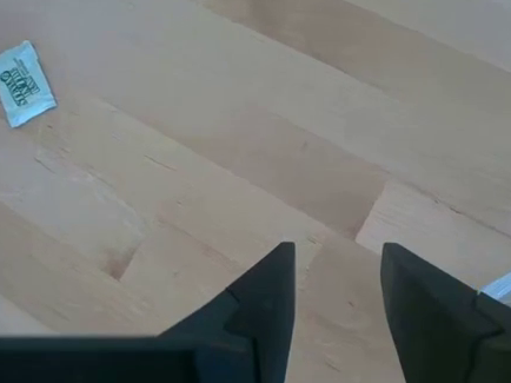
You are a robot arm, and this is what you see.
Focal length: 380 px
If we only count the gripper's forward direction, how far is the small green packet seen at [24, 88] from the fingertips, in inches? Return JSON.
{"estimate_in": 7.4}
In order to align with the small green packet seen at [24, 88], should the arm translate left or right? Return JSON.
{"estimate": "left"}
